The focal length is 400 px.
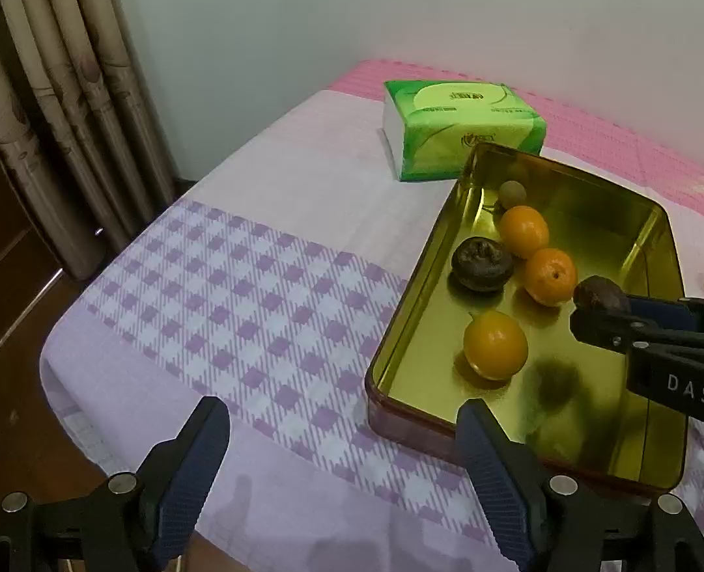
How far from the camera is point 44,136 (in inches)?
27.39

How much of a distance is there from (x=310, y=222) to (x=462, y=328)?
0.148 meters

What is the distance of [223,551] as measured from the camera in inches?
7.02

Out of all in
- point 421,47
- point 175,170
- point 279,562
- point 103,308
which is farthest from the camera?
point 175,170

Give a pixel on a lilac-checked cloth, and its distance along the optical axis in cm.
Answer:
(235,312), 26.7 cm

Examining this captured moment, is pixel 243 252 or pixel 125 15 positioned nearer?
pixel 243 252

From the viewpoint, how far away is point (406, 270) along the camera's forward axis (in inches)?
11.19

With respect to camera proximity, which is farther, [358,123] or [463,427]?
[358,123]

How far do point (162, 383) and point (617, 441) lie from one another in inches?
11.46

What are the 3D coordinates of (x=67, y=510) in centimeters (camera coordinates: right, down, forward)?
(-6.1, 4.8, 6.0)

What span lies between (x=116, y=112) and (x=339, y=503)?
3.464 ft

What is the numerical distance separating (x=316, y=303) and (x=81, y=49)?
3.038 feet

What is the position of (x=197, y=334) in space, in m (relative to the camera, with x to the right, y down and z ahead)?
(-0.105, 0.033, 0.257)

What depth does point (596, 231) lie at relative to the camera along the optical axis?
0.302m

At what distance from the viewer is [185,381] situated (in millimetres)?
234

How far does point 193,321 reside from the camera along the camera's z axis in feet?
0.865

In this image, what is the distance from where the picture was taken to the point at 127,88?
81.9cm

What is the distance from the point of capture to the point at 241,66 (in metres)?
0.700
